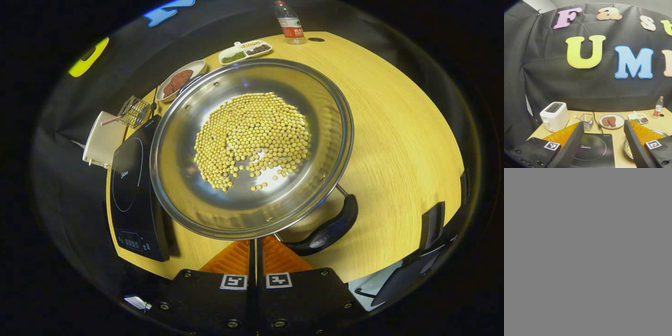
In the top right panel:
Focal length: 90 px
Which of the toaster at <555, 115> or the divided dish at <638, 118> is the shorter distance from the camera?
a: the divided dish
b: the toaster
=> b: the toaster
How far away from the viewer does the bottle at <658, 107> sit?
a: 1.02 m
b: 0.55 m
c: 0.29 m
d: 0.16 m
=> b: 0.55 m
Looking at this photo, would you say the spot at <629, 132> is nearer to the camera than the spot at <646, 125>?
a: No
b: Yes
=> b: Yes
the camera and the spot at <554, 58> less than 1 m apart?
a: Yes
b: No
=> a: Yes
